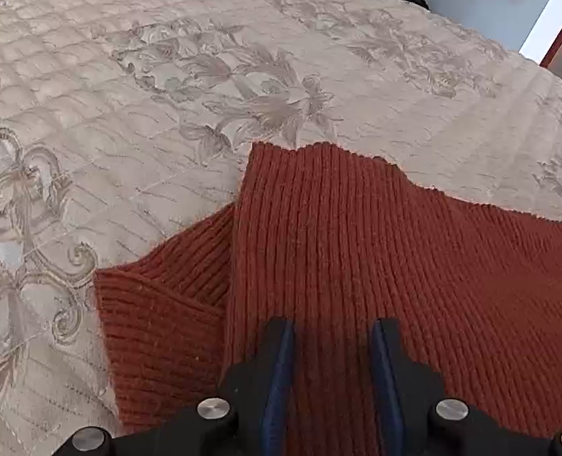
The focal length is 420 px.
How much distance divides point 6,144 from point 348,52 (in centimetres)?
25.7

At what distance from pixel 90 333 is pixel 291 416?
0.216 ft

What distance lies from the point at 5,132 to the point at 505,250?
0.783ft

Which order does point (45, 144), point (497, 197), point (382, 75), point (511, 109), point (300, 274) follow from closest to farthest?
point (300, 274), point (45, 144), point (497, 197), point (382, 75), point (511, 109)

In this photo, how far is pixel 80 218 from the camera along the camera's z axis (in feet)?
0.47

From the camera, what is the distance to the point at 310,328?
122mm

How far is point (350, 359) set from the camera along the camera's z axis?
11.7 centimetres

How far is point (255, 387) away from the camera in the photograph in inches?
3.40

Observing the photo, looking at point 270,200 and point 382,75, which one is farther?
point 382,75

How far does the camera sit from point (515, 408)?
114mm

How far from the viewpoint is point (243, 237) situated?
13.8cm

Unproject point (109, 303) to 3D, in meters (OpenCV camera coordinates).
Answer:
(-0.049, 0.021, 0.111)

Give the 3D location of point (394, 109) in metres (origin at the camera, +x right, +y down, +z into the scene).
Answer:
(0.075, -0.080, 0.266)

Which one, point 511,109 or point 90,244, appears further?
point 511,109

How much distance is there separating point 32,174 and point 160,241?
0.212 ft

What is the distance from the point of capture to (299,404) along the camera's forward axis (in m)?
0.11

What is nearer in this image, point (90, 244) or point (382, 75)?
point (90, 244)

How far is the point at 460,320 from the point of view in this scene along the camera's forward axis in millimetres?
136

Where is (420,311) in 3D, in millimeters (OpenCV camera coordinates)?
(47, 29, 135)

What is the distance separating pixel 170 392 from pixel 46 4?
0.30 meters

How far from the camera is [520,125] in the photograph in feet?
1.06

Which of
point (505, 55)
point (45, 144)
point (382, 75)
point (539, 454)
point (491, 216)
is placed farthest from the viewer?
point (505, 55)

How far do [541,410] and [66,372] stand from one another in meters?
0.15
